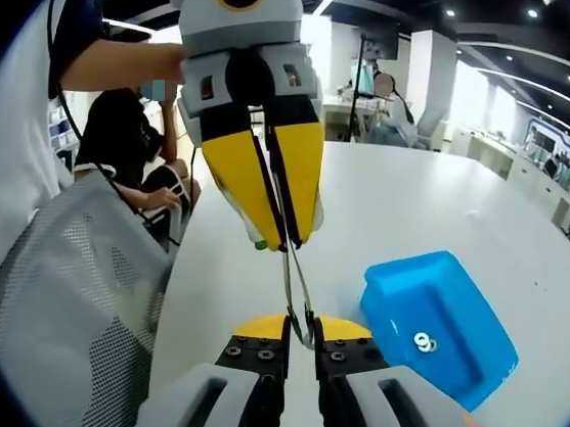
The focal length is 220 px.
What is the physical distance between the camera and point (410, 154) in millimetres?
662

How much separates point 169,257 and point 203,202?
5.59 inches

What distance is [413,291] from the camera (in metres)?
0.212

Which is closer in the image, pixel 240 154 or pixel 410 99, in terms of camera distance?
pixel 240 154

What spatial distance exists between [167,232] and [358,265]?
0.682 m

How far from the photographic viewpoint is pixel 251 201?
2.91 inches

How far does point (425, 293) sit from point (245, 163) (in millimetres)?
253

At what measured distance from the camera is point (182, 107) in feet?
0.298

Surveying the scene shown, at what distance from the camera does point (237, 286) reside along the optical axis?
232 mm

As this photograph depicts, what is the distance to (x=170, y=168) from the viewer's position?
82.5 centimetres

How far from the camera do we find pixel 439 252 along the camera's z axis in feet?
0.644

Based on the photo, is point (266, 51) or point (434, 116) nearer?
point (266, 51)

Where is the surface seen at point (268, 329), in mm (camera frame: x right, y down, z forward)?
(-8, 52, 87)

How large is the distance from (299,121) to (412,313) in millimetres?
226

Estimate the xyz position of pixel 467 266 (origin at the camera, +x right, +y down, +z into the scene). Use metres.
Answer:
(0.277, 0.080, 0.238)

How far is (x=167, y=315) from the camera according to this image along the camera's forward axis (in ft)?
0.630

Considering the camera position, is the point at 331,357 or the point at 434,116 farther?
the point at 434,116

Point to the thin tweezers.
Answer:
(294, 276)
